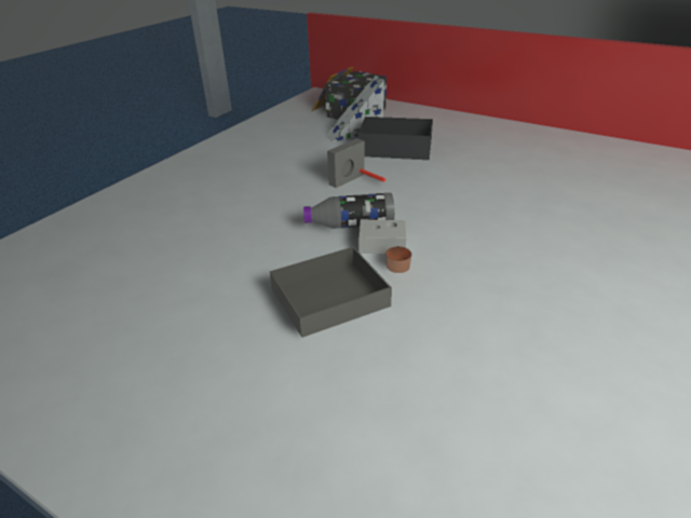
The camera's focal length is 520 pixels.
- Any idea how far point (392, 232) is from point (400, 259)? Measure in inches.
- 2.0 inches
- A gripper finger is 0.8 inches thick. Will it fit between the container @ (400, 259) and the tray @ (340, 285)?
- yes
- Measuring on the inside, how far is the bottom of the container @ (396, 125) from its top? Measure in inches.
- 2.1 inches
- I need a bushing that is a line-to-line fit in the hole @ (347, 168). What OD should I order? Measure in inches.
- 1.5 inches
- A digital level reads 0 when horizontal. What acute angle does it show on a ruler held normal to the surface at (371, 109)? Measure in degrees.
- 0°
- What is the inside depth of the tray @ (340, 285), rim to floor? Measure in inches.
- 1.3 inches
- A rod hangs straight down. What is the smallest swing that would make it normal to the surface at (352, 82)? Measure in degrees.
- 1°
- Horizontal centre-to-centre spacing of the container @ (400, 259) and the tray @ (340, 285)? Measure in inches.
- 5.2 inches
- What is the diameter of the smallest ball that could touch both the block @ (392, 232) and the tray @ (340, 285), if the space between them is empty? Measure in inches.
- 1.3 inches
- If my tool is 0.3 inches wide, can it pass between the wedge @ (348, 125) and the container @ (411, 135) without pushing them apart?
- yes
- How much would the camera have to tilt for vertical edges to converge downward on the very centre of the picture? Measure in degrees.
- 55°
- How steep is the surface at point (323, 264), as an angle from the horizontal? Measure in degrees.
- 90°
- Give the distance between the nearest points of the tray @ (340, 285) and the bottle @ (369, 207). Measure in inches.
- 3.7 inches
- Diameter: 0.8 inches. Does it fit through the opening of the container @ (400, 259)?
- yes
